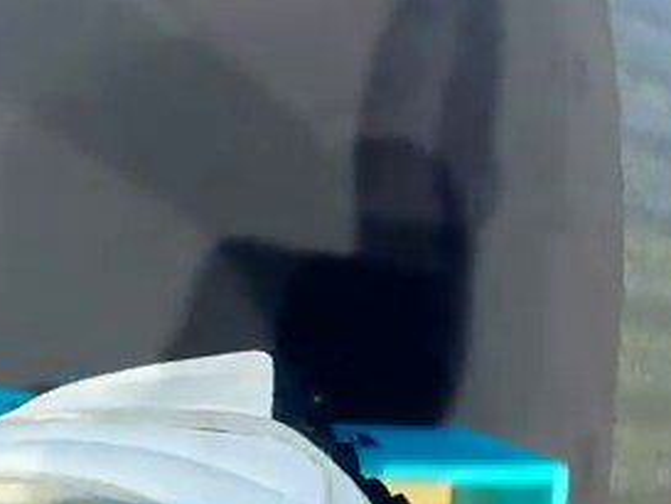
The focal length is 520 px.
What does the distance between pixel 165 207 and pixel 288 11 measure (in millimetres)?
191

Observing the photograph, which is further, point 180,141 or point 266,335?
point 180,141

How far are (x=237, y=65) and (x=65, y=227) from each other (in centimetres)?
17.6

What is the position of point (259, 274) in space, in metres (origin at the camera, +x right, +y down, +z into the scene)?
(-0.051, 0.014, 0.348)

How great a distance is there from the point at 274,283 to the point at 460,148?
0.173m

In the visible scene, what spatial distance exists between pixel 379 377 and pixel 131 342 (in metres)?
0.171

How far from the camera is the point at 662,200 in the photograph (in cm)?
39.9

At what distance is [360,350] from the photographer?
34.3 centimetres

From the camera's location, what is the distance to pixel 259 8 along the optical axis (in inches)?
15.66

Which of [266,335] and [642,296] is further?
[642,296]

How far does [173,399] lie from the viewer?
106 millimetres

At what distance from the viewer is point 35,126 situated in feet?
1.177

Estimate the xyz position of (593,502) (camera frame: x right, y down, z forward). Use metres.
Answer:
(0.198, 0.190, 0.331)

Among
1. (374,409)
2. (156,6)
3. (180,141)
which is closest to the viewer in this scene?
(374,409)

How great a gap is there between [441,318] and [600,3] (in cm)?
37.8

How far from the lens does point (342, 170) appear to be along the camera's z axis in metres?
0.371

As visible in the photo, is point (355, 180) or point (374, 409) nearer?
point (374, 409)

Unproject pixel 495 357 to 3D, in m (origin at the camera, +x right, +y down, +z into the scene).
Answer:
(0.113, 0.074, 0.350)

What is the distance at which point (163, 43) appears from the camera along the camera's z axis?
1.257ft

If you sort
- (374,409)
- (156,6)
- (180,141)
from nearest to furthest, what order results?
(374,409) → (180,141) → (156,6)

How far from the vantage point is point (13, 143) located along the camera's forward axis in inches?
13.95

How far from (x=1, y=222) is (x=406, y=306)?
313 mm

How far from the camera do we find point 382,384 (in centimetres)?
33.9
